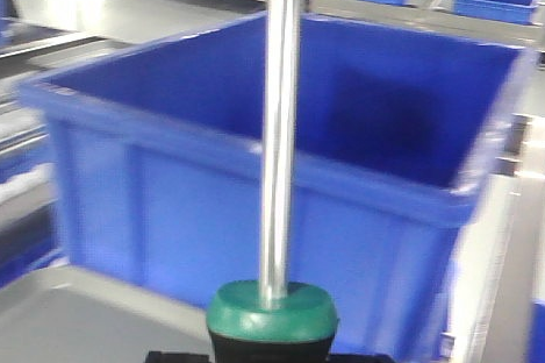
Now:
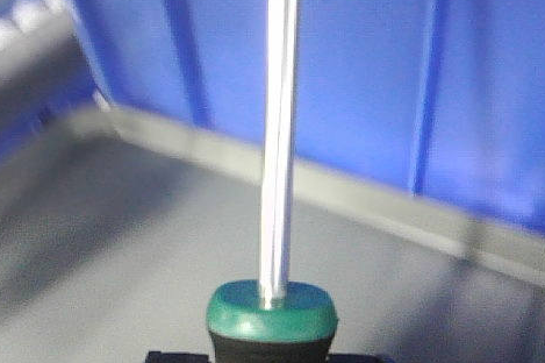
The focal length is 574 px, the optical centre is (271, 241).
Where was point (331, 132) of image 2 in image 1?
hidden
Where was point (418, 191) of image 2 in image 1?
hidden
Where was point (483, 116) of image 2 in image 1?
hidden
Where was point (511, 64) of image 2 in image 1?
[327, 263]
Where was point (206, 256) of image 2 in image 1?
out of view
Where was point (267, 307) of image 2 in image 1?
moved
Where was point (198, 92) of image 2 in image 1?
[143, 266]
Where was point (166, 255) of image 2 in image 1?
out of view
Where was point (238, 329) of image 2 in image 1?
moved
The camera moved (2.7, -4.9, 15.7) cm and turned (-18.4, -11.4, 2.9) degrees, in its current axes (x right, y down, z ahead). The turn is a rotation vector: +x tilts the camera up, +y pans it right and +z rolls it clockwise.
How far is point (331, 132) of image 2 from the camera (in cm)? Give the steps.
Match in image 1: hidden, so can't triangulate
Depth: about 28.3 cm
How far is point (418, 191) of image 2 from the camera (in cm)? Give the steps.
Match in image 1: hidden, so can't triangulate
Depth: about 27.5 cm
